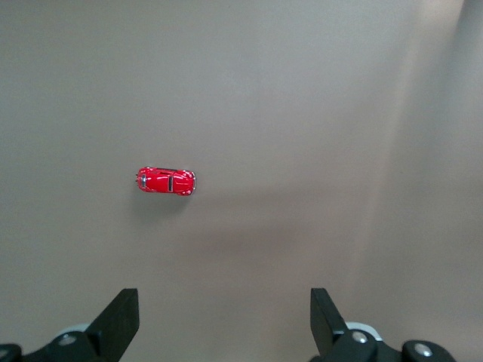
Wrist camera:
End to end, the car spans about 10.3 cm.
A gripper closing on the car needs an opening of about 4.4 cm.
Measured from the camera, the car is 52.2 cm away.
